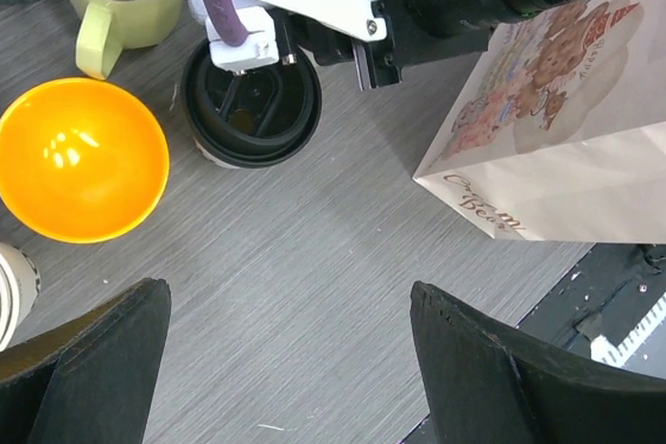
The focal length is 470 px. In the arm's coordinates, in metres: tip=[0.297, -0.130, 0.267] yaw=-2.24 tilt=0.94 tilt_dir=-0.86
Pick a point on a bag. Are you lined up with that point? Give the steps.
Bag: pixel (555, 146)
Going straight down, the gripper lands at: (216, 265)
Offset right in the image ≈ 0.190 m
Offset up in the image ≈ 0.075 m
Image right, in the arm's axes = (cos(yaw), sin(yaw)) = (cos(-2.24), sin(-2.24)) = (-0.620, -0.784)
Image up, in the arm's axes = (-sin(yaw), cos(yaw)) = (0.784, -0.620)
Move = offset right × image right + offset up × image up = 0.190 × (-0.620, -0.784) + 0.075 × (0.784, -0.620) = (-0.059, -0.195) m
Goal = tip + move = (0.297, -0.130) + (-0.059, -0.195) = (0.238, -0.325) m
Length of the move = √((-0.059)² + (-0.195)²) = 0.204 m
Lined up (within 0.02 m)? 0.204 ≥ 0.02, so no
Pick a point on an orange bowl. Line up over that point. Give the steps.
Orange bowl: pixel (80, 160)
Going straight down, the gripper lands at: (216, 265)
Offset right in the image ≈ -0.102 m
Offset up in the image ≈ 0.079 m
Image right, in the arm's axes = (cos(yaw), sin(yaw)) = (cos(-2.24), sin(-2.24)) = (-0.620, -0.784)
Image up, in the arm's axes = (-sin(yaw), cos(yaw)) = (0.784, -0.620)
Move = offset right × image right + offset up × image up = -0.102 × (-0.620, -0.784) + 0.079 × (0.784, -0.620) = (0.125, 0.031) m
Goal = tip + move = (0.297, -0.130) + (0.125, 0.031) = (0.422, -0.099) m
Length of the move = √(0.125² + 0.031²) = 0.129 m
Already lined up (within 0.02 m)? 0.129 ≥ 0.02, so no
